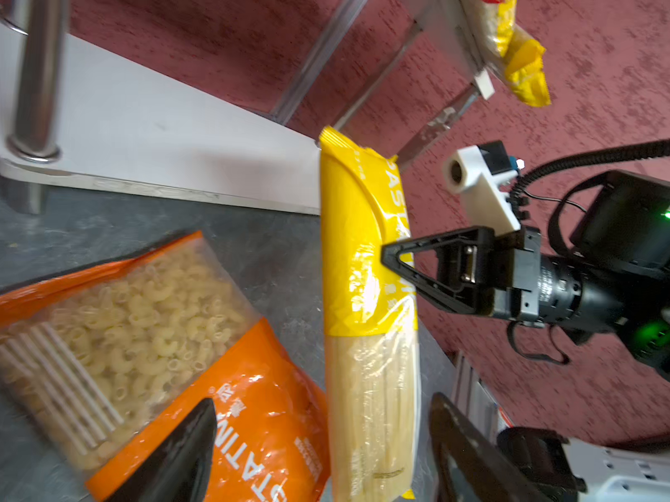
<question>left or right to line up w/ the orange bag at x=271, y=441? Reply in plain English.</question>
<answer>The orange bag at x=271, y=441 is positioned to the gripper's left.</answer>
<question>How far ahead, along the approach direction, is the orange bag at x=271, y=441 from the gripper fingers? I need it in millimeters. No need to be exact. Reply in plain English.</question>
<answer>Counting only the direction the gripper points, the orange bag at x=271, y=441 is ahead of the jaw tips by 87 mm.</answer>
<question>In the eye-in-hand camera, how far vertically is the orange bag at x=271, y=441 from the gripper's approach line? I need it in millimeters. No need to be exact. Reply in plain English.</question>
<answer>In the gripper frame, the orange bag at x=271, y=441's up/down displacement from the approach line is 160 mm down.</answer>
